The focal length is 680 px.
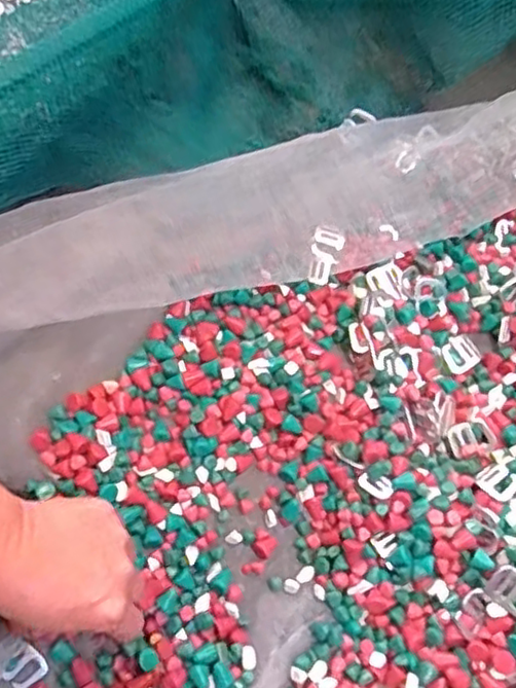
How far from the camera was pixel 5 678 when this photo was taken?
18.00 inches

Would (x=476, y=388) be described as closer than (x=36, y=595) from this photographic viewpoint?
No

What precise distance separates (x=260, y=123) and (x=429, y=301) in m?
0.23

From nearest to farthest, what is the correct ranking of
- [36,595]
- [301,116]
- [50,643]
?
1. [36,595]
2. [50,643]
3. [301,116]

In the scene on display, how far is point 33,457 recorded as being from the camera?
19.77 inches

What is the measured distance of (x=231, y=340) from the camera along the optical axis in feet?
1.77

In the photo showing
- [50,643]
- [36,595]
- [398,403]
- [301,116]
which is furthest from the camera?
[301,116]

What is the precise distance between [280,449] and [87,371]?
159 millimetres

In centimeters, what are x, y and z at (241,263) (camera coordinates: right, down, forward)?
(-1.4, -6.7, 56.9)

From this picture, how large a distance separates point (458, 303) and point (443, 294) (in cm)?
2.2

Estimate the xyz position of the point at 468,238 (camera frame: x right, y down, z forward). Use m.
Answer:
(0.184, -0.093, 0.592)

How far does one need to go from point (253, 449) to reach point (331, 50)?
0.41 m

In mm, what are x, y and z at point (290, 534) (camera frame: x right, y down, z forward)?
(24, 141, 501)

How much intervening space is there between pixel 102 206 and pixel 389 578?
34.1 centimetres

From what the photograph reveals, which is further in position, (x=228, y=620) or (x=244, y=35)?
(x=244, y=35)

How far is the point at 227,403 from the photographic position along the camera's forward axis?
51.7 cm

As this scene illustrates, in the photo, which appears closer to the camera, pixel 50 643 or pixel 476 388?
pixel 50 643

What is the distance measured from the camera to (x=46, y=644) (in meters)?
0.47

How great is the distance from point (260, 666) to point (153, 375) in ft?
0.72

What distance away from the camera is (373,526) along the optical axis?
19.09 inches

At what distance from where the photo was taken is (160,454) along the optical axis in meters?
0.51

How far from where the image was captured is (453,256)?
581 mm

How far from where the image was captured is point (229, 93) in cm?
61.2
